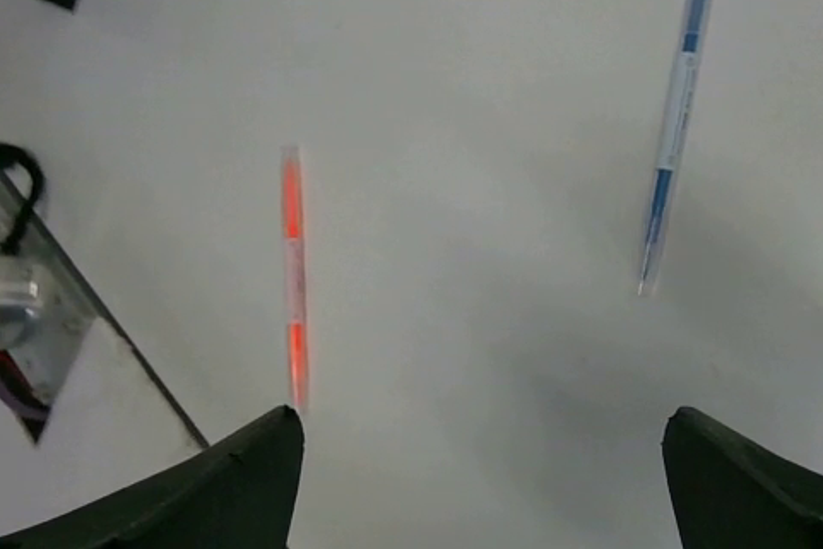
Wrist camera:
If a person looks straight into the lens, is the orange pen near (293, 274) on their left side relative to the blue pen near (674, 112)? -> no
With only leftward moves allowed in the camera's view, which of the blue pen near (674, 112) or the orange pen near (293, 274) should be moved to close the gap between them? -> the blue pen
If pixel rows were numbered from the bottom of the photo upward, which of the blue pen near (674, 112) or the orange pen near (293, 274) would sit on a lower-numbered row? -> the orange pen
